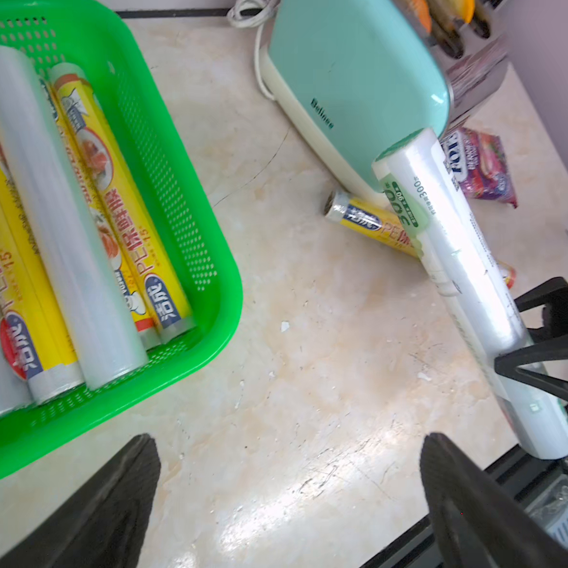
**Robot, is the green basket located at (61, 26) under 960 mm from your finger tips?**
Yep

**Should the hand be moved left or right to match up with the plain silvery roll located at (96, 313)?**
Left

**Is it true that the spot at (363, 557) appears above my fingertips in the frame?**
Nope

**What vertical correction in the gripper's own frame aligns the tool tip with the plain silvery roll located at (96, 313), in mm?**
Down 61 mm

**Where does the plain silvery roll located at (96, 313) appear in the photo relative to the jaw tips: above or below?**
Above

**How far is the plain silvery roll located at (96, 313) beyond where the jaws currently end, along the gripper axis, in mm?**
Approximately 159 mm

